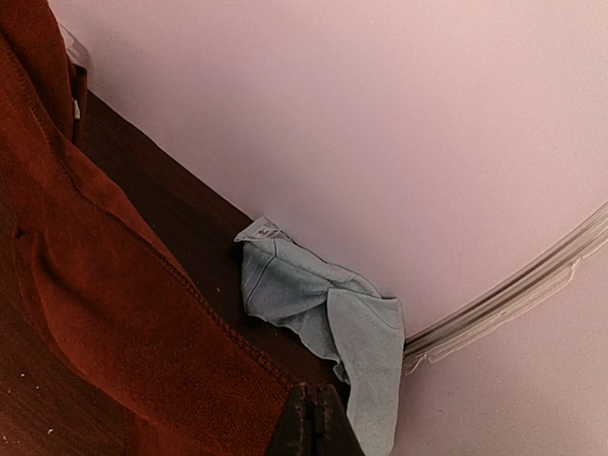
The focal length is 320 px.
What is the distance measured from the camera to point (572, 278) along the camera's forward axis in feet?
1.207

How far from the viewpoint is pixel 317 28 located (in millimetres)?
368

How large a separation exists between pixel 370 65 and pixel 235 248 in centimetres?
34.1

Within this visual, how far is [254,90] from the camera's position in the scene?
0.441 m

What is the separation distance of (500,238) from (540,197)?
9.2cm

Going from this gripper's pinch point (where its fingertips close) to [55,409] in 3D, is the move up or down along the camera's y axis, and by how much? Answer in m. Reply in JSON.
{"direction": "down", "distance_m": 0.139}

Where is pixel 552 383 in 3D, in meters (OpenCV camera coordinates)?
(0.313, 0.202, 0.296)

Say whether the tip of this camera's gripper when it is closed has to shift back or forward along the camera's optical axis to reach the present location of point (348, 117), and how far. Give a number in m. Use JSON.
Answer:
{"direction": "forward", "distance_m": 0.331}

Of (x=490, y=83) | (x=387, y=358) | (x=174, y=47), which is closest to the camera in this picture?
(x=490, y=83)

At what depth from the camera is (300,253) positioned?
513 mm

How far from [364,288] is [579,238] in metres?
0.374

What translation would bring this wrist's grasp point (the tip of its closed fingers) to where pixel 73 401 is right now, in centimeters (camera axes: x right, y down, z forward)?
(-25.3, 13.3, 15.2)

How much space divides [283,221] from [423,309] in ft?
0.989

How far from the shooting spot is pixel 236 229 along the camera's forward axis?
1.754 ft

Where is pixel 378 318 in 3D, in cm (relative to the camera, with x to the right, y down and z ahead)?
(12.3, 16.4, 54.5)

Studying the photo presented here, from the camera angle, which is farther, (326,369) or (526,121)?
(326,369)

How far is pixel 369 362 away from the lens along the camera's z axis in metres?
0.481

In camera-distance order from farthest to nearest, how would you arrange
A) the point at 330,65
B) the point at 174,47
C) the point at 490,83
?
the point at 174,47, the point at 330,65, the point at 490,83

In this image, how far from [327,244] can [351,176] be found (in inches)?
5.32

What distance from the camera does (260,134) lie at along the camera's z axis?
0.477 metres

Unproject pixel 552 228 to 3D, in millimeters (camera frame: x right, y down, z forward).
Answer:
(373, 4, 396)

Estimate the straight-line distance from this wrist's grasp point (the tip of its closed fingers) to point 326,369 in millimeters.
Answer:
404

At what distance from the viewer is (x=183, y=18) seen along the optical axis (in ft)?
1.327

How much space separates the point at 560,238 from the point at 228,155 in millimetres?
558

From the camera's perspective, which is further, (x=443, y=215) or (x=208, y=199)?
(x=208, y=199)

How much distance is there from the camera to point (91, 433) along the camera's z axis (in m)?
0.235

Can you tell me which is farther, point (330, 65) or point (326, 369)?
point (326, 369)
